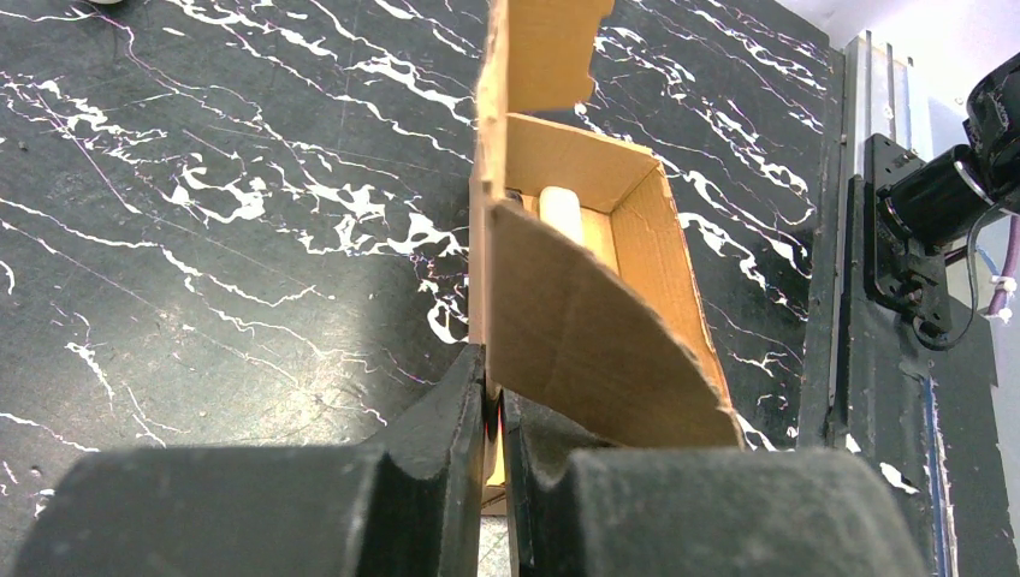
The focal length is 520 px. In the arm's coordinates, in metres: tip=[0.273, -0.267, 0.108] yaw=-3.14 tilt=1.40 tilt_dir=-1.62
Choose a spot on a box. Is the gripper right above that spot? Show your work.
Box: pixel (586, 317)
Where the gripper would land: (425, 434)
Error right in the picture ~ -0.009 m (measured parallel to the ground, though from here the point appears right of the landing spot)
Error up in the picture ~ -0.025 m (measured parallel to the ground, though from here the point appears above the landing spot)
Picture right, in the arm's axes = (cos(yaw), sin(yaw)) = (cos(-3.14), sin(-3.14)) = (-1.000, -0.002)
Picture up, in the arm's axes = (-sin(yaw), cos(yaw)) = (0.002, -1.000)
Move = error right * picture right + error up * picture up = -0.009 * (-1.000, -0.002) + (-0.025) * (0.002, -1.000) = (0.009, 0.025) m
Target = tip + move = (0.273, -0.267) + (0.009, 0.025) = (0.282, -0.242) m
Length of the move = sqrt(0.009**2 + 0.025**2) = 0.027 m
Lined up (within 0.02 m)? 0.027 >= 0.02, so no
